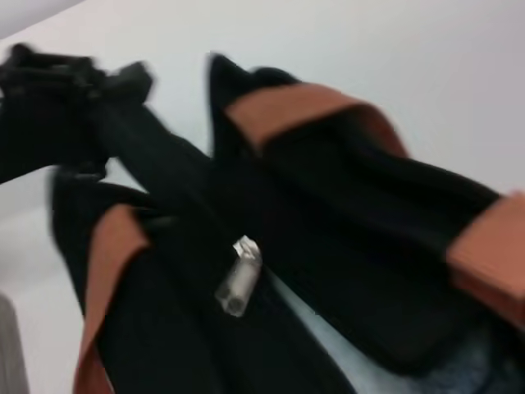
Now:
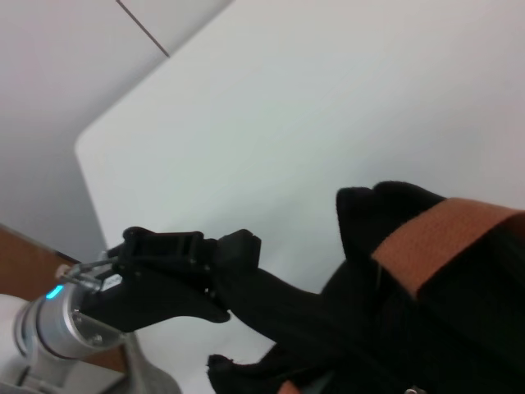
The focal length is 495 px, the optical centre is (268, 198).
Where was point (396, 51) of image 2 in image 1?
[294, 37]
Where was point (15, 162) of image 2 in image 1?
out of view
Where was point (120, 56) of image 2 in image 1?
out of view
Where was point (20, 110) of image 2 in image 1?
out of view
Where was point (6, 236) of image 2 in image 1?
out of view
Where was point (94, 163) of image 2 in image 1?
out of view
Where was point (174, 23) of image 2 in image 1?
out of view
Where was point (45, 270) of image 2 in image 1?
out of view
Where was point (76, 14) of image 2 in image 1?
out of view
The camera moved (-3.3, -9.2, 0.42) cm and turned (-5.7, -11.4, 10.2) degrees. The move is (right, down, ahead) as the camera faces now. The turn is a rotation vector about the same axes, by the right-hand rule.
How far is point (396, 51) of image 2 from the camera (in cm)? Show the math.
Match in image 1: (294, 37)
Lens distortion: small
Without the rotation = (294, 37) rotated by (5.7, 11.4, -10.2) degrees = (362, -36)
Parallax in y = -36 - 51 = -87 px
Pixels from centre = -36 - 198 = -234 px
Depth = (focal length * move down - pixels from centre * move ahead) / parallax = (495 * (-9.2) - (-234) * 0.42) / (-87) = (-4554 - (-98.28)) / (-87) = -4455.72 / (-87) = 51.2 cm
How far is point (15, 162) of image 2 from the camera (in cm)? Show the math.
Match in image 1: out of view, so can't triangulate
Depth: about 75.6 cm
